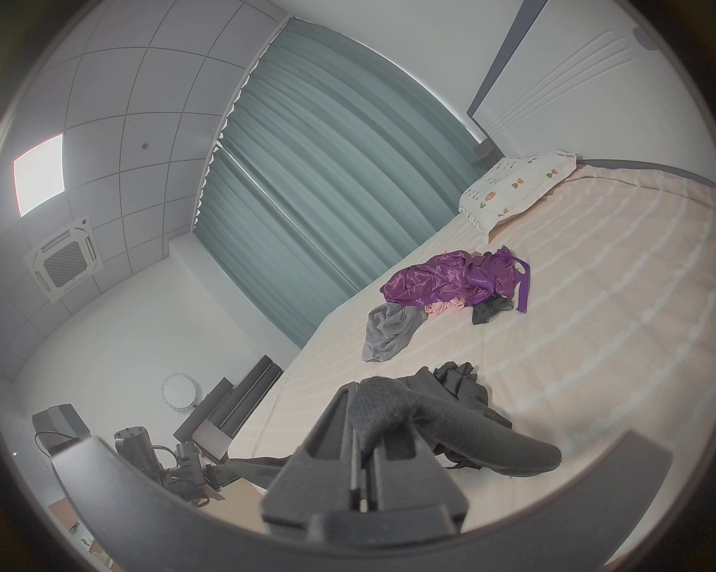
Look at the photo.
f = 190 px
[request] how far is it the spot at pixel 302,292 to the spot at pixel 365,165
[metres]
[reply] about 1.58 meters
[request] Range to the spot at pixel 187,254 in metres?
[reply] about 2.40 meters
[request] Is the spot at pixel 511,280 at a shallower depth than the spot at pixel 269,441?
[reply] yes
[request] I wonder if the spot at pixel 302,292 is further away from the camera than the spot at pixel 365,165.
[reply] yes
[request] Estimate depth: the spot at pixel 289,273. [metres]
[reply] about 2.26 meters
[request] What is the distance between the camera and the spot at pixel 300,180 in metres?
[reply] about 1.66 meters
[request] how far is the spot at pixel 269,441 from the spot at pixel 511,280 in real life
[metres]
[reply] about 0.95 meters
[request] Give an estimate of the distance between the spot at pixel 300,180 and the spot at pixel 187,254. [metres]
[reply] about 2.31 meters
